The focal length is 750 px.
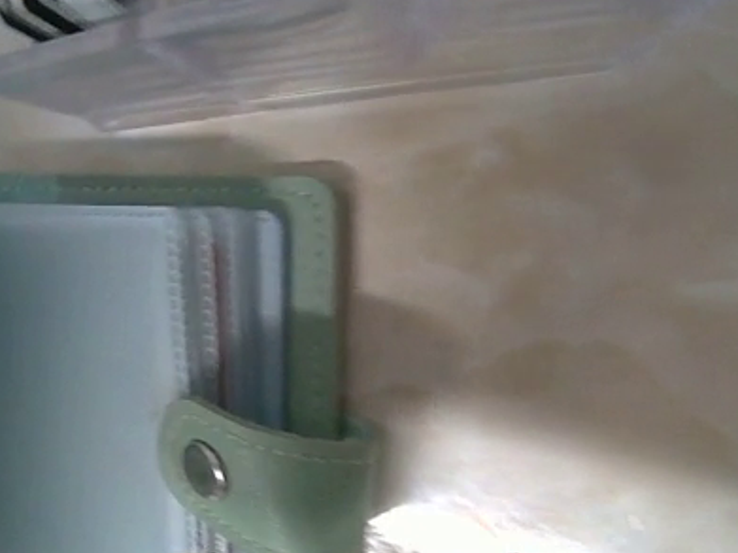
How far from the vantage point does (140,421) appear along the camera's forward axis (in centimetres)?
12.6

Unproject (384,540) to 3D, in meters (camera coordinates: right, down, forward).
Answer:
(0.003, 0.047, 0.131)

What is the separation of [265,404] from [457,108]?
5.7 centimetres

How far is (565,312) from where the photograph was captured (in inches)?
4.49

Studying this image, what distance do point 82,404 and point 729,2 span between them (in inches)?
4.71

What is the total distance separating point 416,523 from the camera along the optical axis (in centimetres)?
12.8

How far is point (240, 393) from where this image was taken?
0.12m

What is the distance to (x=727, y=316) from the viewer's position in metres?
0.11

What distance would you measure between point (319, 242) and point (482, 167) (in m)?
0.03

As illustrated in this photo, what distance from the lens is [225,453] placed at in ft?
0.37

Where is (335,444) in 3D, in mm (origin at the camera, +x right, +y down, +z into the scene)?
(-5, 26, 112)

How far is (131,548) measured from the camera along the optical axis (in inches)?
5.22

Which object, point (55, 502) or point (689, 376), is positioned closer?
point (689, 376)

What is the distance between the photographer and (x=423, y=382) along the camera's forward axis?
4.88 inches

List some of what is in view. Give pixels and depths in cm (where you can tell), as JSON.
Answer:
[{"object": "clear tray", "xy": [321, 21]}, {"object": "card holder", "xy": [76, 418], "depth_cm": 13.1}, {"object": "snap strap", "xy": [259, 493], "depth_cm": 11.2}]

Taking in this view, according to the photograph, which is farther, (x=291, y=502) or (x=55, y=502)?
(x=55, y=502)

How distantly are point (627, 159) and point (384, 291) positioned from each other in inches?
1.69
